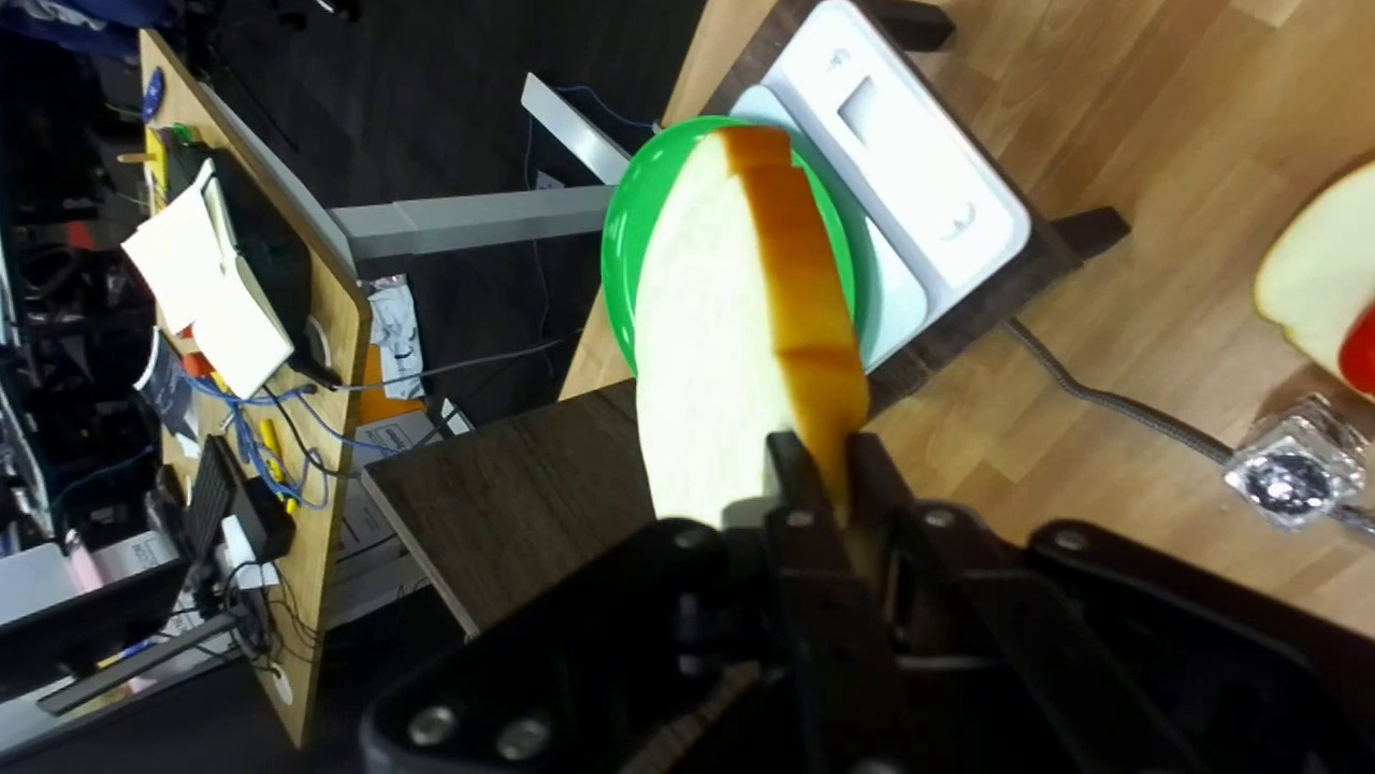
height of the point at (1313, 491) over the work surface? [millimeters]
78mm
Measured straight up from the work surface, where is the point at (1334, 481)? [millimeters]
76mm
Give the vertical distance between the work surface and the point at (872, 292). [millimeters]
174mm
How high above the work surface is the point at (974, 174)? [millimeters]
166mm
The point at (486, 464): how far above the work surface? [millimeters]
230mm
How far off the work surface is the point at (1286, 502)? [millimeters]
78mm
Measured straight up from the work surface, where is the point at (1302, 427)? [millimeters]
49mm
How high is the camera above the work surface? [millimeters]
499mm
